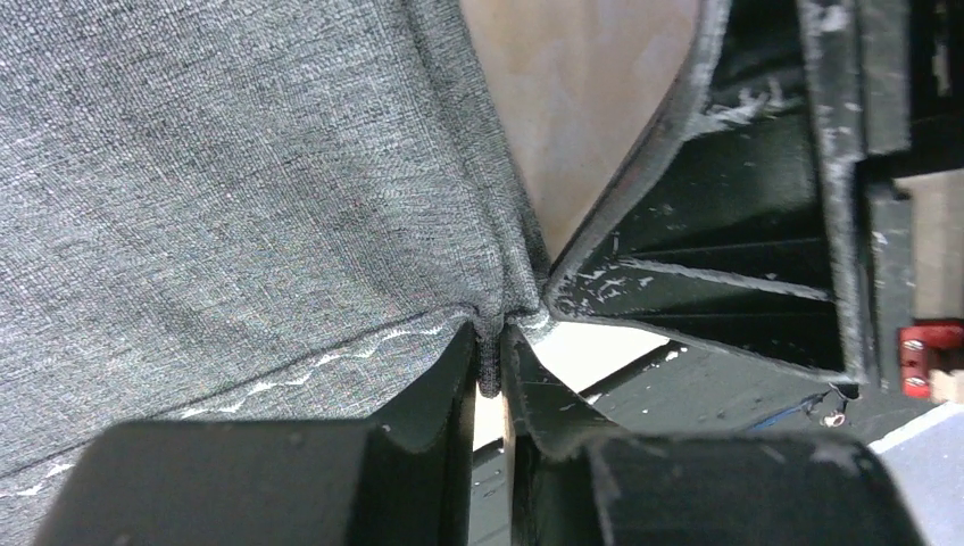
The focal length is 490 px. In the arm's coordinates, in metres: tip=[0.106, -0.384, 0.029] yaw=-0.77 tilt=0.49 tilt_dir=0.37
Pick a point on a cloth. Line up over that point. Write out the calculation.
Cloth: pixel (269, 222)
Where the gripper would land: (487, 330)
Offset right in the picture: about -0.059 m
Offset up in the picture: about 0.036 m
Picture right, in the arm's axes = (cos(yaw), sin(yaw)) = (cos(-0.77), sin(-0.77)) = (0.718, -0.696)
Picture up, in the arm's axes = (-sin(yaw), cos(yaw)) = (0.696, 0.718)
Move = offset right * picture right + offset up * picture up = -0.059 * (0.718, -0.696) + 0.036 * (0.696, 0.718) = (-0.017, 0.067) m
New position = tip + move = (0.106, -0.384) + (-0.017, 0.067) = (0.089, -0.317) m
Distance to move = sqrt((-0.017)^2 + 0.067^2) = 0.069 m
Lined up to begin with (within 0.02 m)? 0.069 >= 0.02, so no
